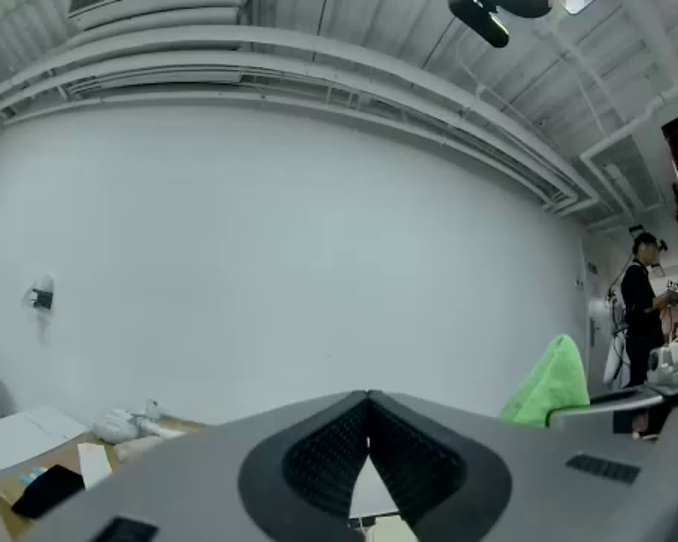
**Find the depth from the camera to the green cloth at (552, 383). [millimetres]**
Approximately 147 mm.

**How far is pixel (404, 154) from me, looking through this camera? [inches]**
Approximately 60.4 in.

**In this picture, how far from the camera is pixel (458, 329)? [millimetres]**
Approximately 1268 mm.

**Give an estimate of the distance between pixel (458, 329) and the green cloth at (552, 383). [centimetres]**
Approximately 127.4 cm.

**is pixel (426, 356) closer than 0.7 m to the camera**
No.

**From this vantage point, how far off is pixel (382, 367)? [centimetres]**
Approximately 111.4 cm.

